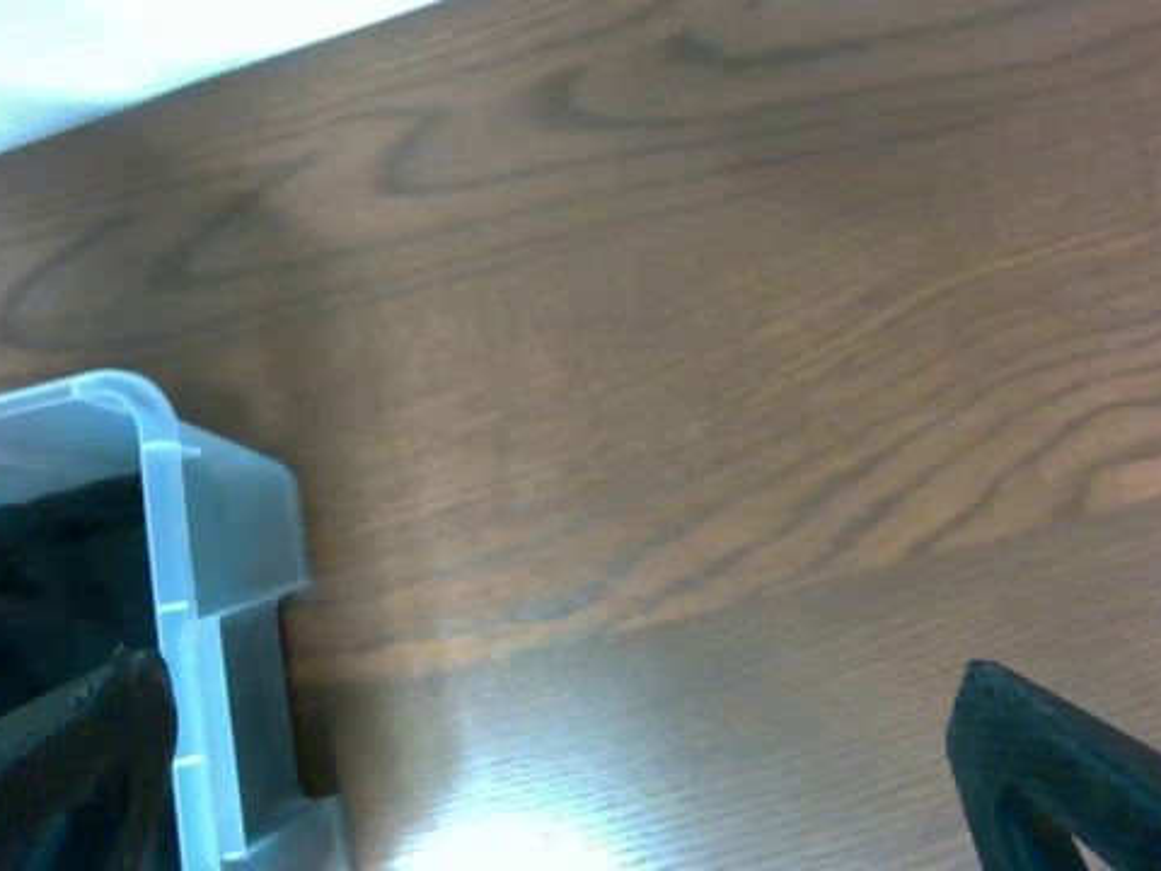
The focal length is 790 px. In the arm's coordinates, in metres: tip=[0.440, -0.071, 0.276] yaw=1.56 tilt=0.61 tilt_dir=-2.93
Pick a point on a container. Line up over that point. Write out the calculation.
Container: pixel (27, 443)
Spot straight below the gripper: (653, 603)
Error right in the picture ≈ -0.243 m
Error up in the picture ≈ 0.063 m
Picture right, in the arm's axes = (cos(yaw), sin(yaw)) = (cos(1.56), sin(1.56)) = (0.011, 1.000)
Picture up, in the arm's axes = (-sin(yaw), cos(yaw)) = (-1.000, 0.011)
Move = error right * picture right + error up * picture up = -0.243 * (0.011, 1.000) + 0.063 * (-1.000, 0.011) = (-0.066, -0.242) m
Target = tip + move = (0.440, -0.071) + (-0.066, -0.242) = (0.374, -0.313) m
Length of the move = sqrt((-0.066)^2 + (-0.242)^2) = 0.251 m
Lined up to begin with (within 0.02 m)? 0.251 >= 0.02, so no
